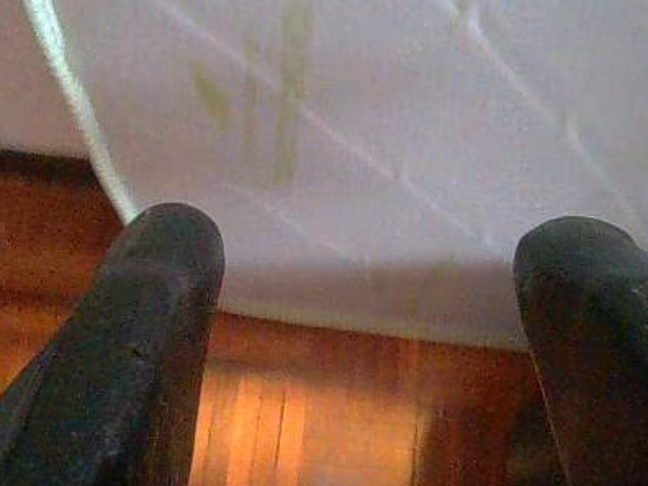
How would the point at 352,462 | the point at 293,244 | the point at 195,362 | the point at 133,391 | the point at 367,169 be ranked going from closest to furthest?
the point at 133,391 < the point at 195,362 < the point at 367,169 < the point at 293,244 < the point at 352,462

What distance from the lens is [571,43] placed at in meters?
0.29

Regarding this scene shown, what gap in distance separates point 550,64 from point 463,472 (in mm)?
529

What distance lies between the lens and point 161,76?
33.7 cm

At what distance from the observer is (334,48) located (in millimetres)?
304

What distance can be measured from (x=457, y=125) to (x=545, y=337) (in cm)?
27.1

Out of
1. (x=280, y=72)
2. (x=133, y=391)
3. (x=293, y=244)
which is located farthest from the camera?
(x=293, y=244)

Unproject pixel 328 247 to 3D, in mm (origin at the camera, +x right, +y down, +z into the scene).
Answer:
(3, 4, 531)

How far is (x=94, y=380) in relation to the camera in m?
0.06

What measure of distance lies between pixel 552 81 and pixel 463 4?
0.225 feet

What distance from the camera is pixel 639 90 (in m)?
0.31

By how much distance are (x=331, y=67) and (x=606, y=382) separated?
0.863 ft

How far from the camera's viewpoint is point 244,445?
708 millimetres

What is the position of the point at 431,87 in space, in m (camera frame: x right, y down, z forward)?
(0.053, -0.077, 0.325)

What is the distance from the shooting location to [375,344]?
29.66 inches

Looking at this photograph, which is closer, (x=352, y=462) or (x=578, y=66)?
(x=578, y=66)

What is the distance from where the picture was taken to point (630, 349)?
70 mm

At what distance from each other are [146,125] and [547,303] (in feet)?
1.08

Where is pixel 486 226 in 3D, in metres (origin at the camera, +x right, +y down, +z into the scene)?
(0.115, -0.011, 0.466)

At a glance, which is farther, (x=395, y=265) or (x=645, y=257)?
(x=395, y=265)

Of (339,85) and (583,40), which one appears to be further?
(339,85)

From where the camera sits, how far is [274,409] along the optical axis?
72.2 cm
